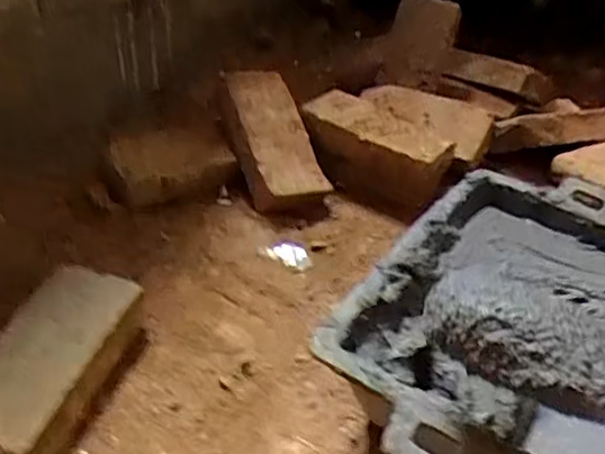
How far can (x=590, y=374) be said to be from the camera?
1.505 feet

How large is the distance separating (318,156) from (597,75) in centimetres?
77.1

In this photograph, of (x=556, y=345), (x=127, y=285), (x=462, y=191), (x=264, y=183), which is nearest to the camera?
(x=556, y=345)

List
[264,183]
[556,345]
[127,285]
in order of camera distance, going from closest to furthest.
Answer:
[556,345] → [127,285] → [264,183]

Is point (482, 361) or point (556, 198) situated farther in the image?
point (556, 198)

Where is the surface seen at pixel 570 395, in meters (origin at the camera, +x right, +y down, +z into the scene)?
(0.188, 0.118, 0.451)

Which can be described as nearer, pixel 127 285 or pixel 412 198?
pixel 127 285

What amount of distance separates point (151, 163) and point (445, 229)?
456 mm

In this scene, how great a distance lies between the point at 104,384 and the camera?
0.707 metres

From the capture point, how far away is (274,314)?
0.821 meters

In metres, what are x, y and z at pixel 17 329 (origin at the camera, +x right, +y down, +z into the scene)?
(-0.311, 0.112, 0.702)

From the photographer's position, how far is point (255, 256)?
90.6 cm

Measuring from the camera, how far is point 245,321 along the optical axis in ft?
2.660

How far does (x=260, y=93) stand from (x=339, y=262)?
0.290 meters

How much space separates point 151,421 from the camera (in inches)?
27.13

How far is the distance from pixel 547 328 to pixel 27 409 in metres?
0.477

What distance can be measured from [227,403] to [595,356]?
0.395 metres

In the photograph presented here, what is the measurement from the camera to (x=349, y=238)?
37.88 inches

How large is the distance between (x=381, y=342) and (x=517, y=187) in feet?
1.123

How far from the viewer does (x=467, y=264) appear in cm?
78.9

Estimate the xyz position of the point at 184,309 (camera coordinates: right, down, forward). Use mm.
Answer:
(-151, 106, 825)

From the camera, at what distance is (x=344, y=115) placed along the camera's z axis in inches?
40.68

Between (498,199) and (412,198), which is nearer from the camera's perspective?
(498,199)
